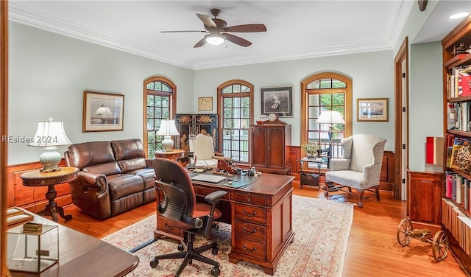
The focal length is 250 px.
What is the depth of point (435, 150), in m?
2.98
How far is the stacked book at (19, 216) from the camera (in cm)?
153.5
